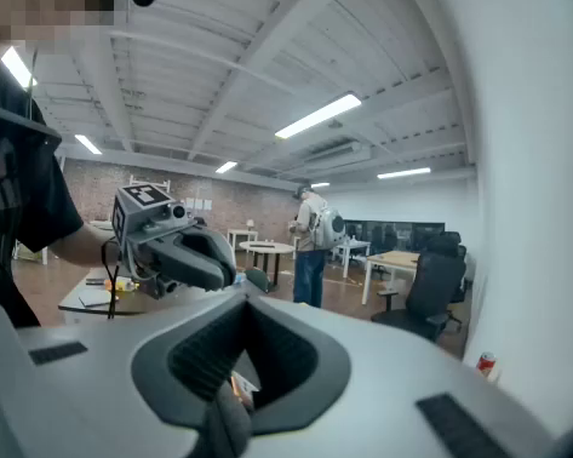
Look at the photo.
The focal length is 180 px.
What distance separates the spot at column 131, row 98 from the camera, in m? Depth: 1.78 m.
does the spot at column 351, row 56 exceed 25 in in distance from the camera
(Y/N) Y.
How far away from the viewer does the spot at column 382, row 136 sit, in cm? Its depth is about 334 cm.
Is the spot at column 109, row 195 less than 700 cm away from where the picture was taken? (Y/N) Y.
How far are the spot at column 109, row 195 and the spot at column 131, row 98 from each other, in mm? Roughly 2689 mm in a straight line.
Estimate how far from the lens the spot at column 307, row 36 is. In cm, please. Its depth is about 125 cm.
